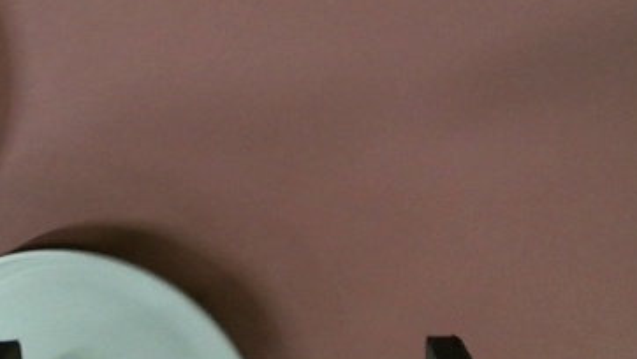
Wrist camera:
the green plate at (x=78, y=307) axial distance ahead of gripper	18.7 centimetres
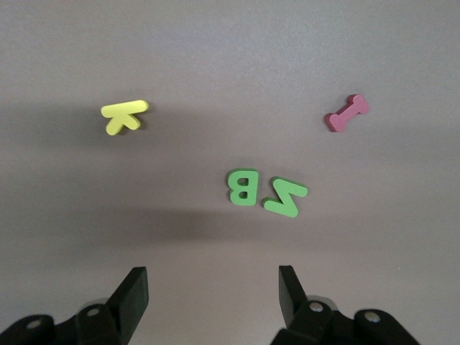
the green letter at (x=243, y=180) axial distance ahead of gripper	7.6 centimetres
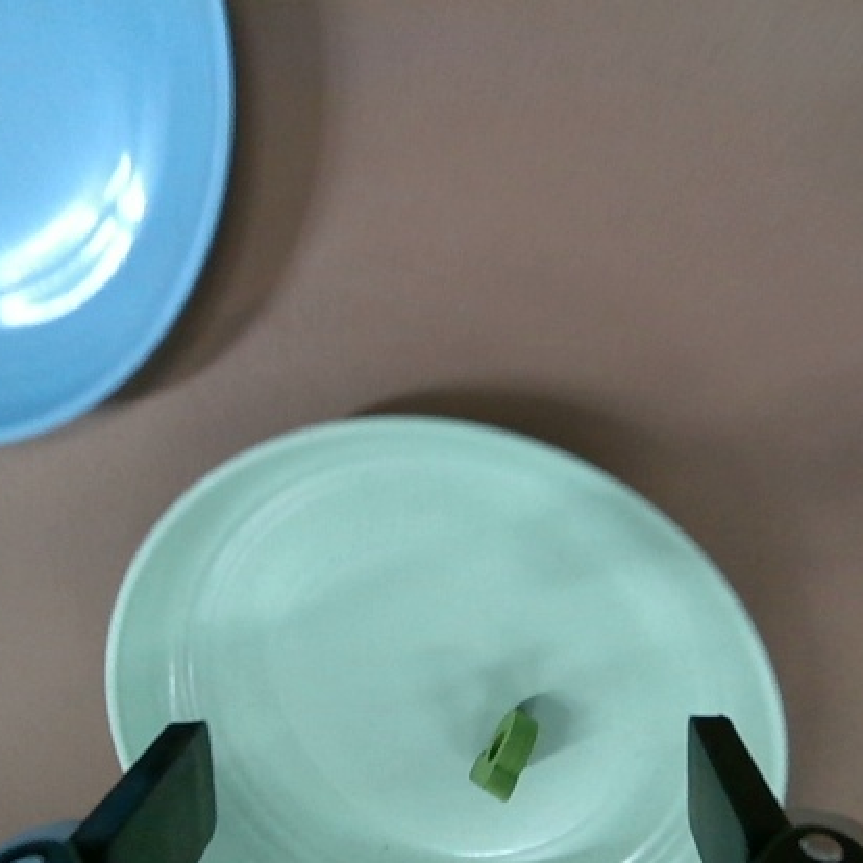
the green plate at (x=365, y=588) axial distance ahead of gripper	8.1 centimetres
